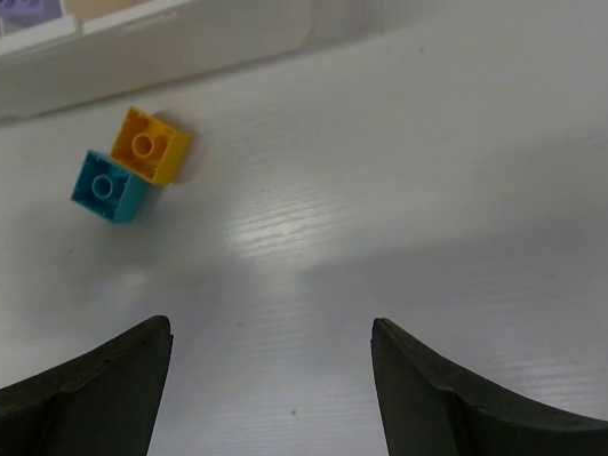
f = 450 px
range to the teal plastic brick seen at x=110, y=191	253 mm
the teal plastic brick seen at x=110, y=191 width, estimated	38 mm
